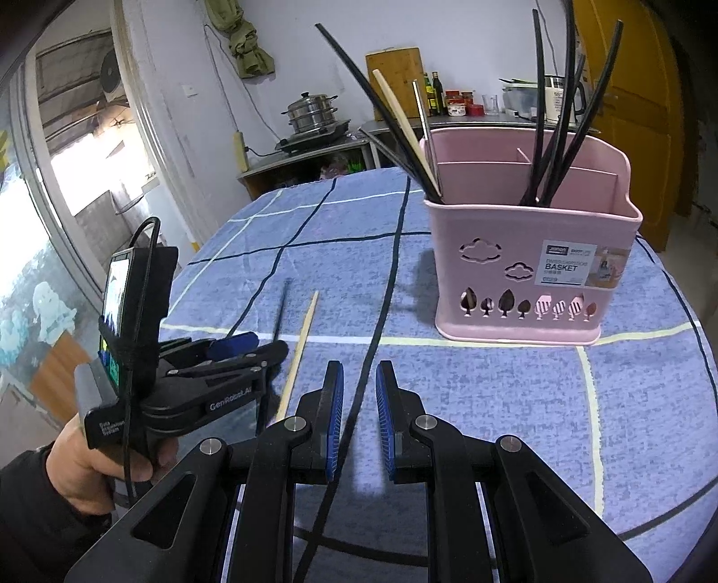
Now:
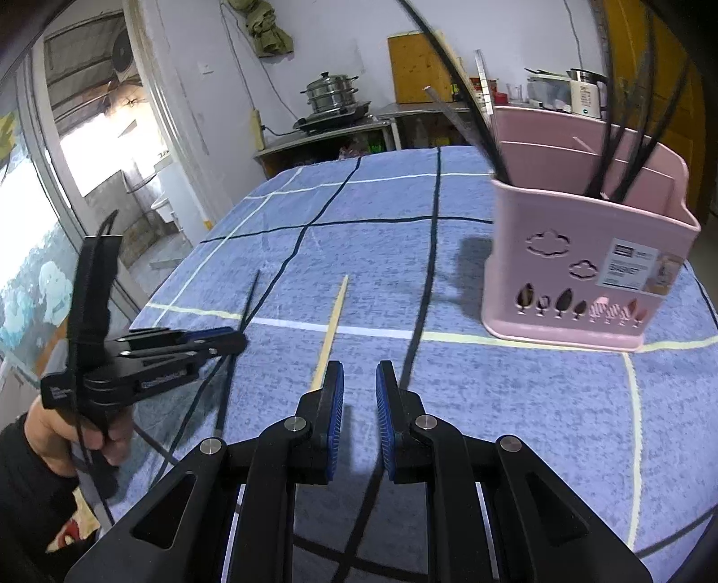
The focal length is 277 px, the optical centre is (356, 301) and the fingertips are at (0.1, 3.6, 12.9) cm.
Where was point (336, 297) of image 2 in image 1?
[307, 311]
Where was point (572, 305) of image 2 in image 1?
[516, 304]
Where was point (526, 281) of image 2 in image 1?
[466, 286]
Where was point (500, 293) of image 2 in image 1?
[446, 299]
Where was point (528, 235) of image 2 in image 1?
[460, 245]
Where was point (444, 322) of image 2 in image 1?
[400, 328]
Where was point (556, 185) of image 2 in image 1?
[491, 197]
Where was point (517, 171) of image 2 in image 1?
[452, 188]
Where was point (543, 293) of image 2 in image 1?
[485, 296]
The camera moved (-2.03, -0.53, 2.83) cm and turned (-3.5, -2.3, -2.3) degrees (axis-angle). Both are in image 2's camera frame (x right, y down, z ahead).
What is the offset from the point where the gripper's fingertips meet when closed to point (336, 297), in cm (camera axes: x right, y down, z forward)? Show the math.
Match in image 1: (307, 311)
Lens distortion: small
Corrected for the turn = (307, 311) rotated by (3.5, 2.3, 2.3) degrees = (318, 292)
Shift in x = 318 - 336 = -18 px
Pixels from centre = 318 - 356 = -38 px
Depth = (focal length * move right - pixels from centre * move ahead) / shift = (277 * (-2.03) - (-38) * 2.83) / (-18) = (-562.31 - (-107.54)) / (-18) = -454.77 / (-18) = 25.3 cm
Right of the camera = (x - centre x) * depth / focal length = (336 - 356) * 25.3 / 277 = -1.8 cm
Down from the camera = (y - centre y) * depth / focal length = (297 - 301) * 25.3 / 277 = -0.4 cm
From the fingertips = (right, down, depth) - fingertips = (-1.8, -0.4, 25.3) - (0.1, 3.6, 12.9) = (-1.9, -4.0, 12.4) cm
Between the fingers? no
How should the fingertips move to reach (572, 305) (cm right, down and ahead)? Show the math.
Match in image 1: (516, 304)
Lens distortion: too large to triangulate
Depth by eye ≈ 13.6 cm
Right of the camera ≈ 13.7 cm
Down from the camera ≈ 0.2 cm
From the fingertips = (right, down, depth) - fingertips = (13.7, 0.2, 13.6) - (0.1, 3.6, 12.9) = (13.6, -3.4, 0.7) cm
Between the fingers? no
